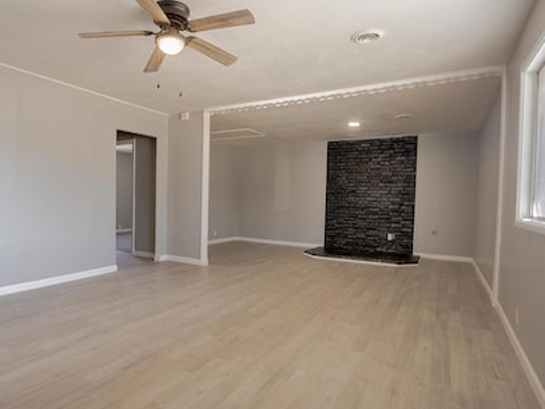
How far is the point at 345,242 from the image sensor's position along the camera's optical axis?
825cm

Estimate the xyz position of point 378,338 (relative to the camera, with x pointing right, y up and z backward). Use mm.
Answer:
(826, -1096, -3009)

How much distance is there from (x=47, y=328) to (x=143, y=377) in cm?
126

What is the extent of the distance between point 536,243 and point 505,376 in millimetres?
865

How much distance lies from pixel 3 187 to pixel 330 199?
647cm

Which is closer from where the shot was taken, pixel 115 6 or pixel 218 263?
pixel 115 6

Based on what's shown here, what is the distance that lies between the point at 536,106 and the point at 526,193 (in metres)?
0.66

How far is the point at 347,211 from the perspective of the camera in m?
8.19

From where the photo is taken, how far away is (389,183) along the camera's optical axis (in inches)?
310

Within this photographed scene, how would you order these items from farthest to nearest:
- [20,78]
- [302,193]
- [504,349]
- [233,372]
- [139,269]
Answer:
[302,193] > [139,269] > [20,78] > [504,349] > [233,372]

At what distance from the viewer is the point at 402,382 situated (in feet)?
7.54

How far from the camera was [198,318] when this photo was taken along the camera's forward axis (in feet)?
10.4

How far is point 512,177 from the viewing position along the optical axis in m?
3.39

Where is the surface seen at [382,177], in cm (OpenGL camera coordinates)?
(223, 57, -793)

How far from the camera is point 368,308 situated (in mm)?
3853

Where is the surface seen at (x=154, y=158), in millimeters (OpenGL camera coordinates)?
(-2153, 826, -6019)

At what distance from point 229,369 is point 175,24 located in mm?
2373

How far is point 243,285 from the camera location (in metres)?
4.53

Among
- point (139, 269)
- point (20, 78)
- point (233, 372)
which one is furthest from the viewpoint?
point (139, 269)

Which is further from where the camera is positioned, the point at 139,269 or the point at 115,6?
the point at 139,269

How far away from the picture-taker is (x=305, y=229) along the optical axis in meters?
8.55

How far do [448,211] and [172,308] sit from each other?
19.6ft
